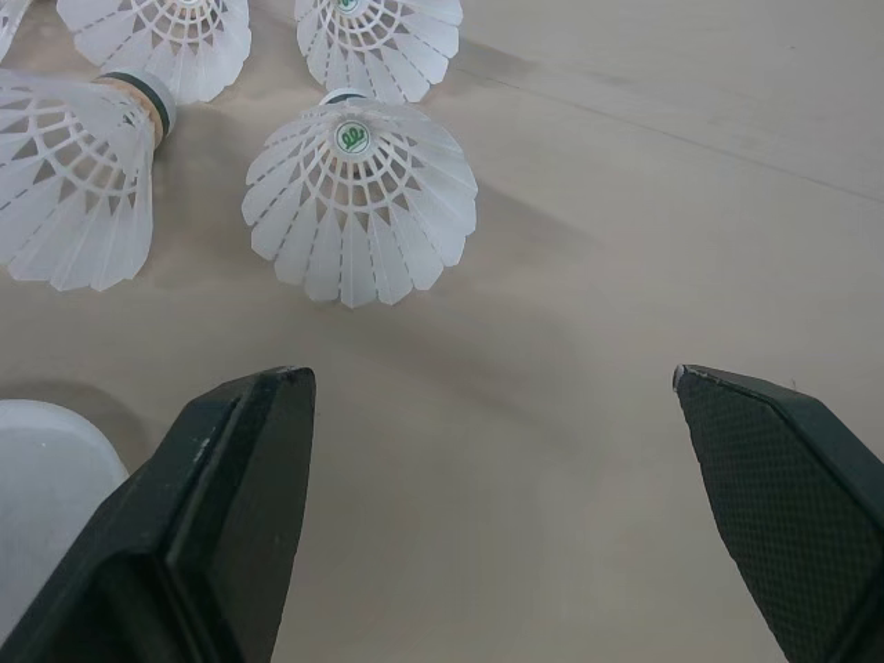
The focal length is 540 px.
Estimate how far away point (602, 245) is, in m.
0.205
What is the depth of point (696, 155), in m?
0.234
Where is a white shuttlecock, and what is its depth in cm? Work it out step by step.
Position in the image: (188, 42)
Opposite edges: (80, 51), (249, 51)
Span in the image = 249 - 80 = 169 px
Physical span ≈ 6.4 cm
Depth = focal length × physical span / span in the image = 540 × 6.4 / 169 = 20.4 cm
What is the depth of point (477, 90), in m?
0.239
